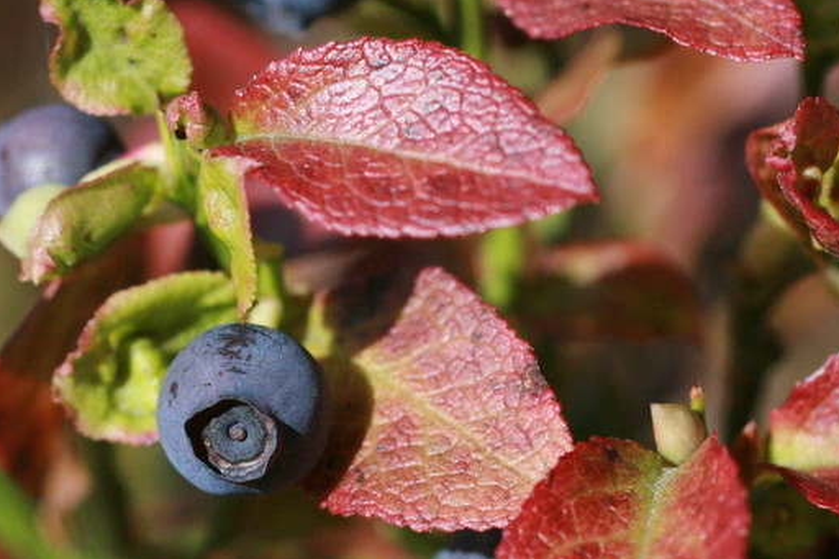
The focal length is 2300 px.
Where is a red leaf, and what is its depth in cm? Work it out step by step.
Location: (403, 143)
Edges: (233, 113), (587, 172)
Span in the image = sqrt((587 - 233)^2 + (172 - 113)^2) = 359 px
Actual span: about 1.5 cm
Depth = focal length * actual span / span in the image = 2300 * 1.5 / 359 = 9.6 cm
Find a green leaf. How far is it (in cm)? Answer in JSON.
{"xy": [138, 351], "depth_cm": 10.4}
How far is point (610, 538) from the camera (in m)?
0.093
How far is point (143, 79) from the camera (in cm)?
10.2
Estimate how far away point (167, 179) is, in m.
0.103
